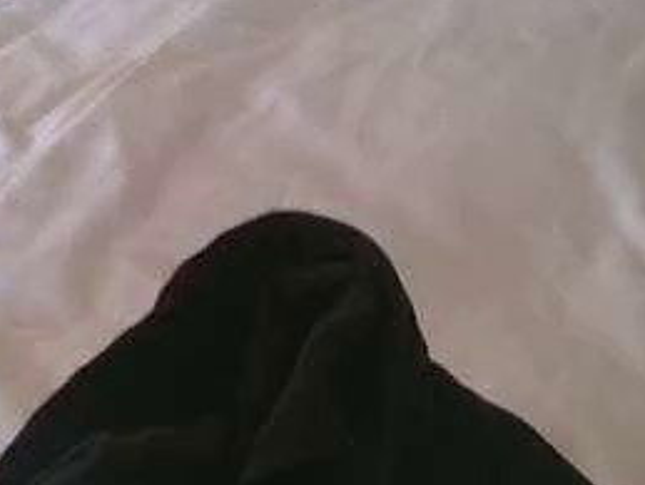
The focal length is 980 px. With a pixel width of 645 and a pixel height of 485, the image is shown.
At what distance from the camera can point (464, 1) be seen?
0.73 metres

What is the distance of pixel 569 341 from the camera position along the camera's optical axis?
42.2 cm

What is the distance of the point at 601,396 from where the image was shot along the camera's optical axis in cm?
39.2

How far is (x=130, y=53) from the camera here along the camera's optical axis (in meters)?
0.76

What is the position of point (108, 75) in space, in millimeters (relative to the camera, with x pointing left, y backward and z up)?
(161, -723, 124)

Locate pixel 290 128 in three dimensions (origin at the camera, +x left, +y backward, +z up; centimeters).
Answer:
(2.2, -60.9, 7.0)

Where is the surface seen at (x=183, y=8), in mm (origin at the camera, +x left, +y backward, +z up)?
(118, -819, 194)

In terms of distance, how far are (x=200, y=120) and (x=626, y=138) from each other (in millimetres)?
258

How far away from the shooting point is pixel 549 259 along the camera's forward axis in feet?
1.54

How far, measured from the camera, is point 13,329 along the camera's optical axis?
47.1 centimetres

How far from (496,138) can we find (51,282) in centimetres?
25.6

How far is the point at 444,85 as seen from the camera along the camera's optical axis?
2.039 feet

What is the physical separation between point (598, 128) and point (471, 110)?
0.240ft

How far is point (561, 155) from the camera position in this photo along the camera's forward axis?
1.758ft

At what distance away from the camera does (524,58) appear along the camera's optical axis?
25.05 inches
